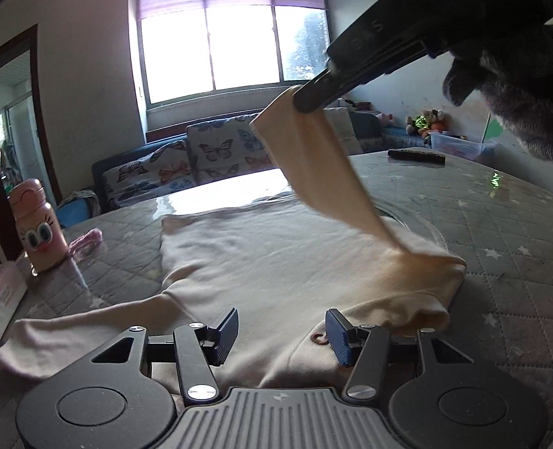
3D dist the surface at x=80, y=214 to the surface at x=222, y=302 (meters)	1.472
the surface at x=91, y=105 camera distance (meters)	1.517
farther item, the surface at x=80, y=214 vs the surface at x=222, y=302	surface at x=80, y=214
distant one of the surface at x=236, y=229, the surface at x=460, y=163	surface at x=460, y=163
